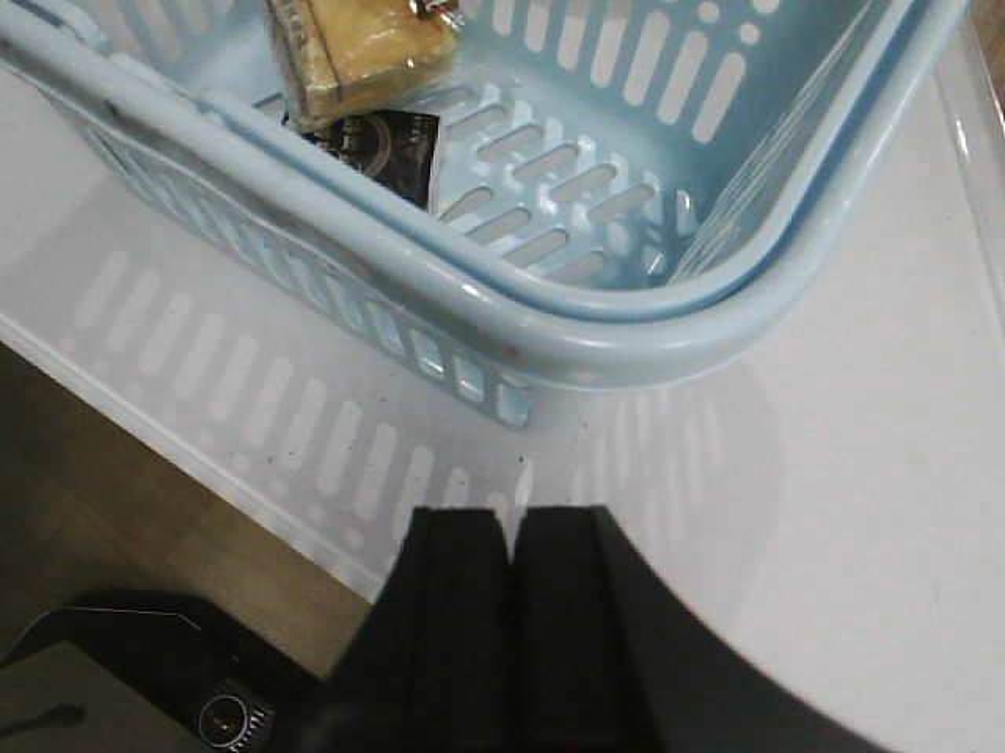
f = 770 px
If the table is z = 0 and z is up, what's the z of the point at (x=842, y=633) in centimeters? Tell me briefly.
Its height is 0.0 centimeters.
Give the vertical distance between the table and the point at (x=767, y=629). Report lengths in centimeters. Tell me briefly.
Its height is 0.0 centimeters.
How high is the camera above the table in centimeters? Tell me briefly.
The camera is at 33.6 centimeters.
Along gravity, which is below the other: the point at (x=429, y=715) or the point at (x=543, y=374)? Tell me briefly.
The point at (x=543, y=374) is lower.
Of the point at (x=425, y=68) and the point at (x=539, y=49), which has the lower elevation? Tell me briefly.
It's the point at (x=539, y=49).
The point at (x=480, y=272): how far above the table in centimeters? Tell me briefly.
Its height is 18.7 centimeters.
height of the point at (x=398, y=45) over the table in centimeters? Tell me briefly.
Its height is 6.7 centimeters.
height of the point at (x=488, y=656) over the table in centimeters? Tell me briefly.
Its height is 25.1 centimeters.
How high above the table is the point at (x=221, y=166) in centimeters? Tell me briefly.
Its height is 18.6 centimeters.
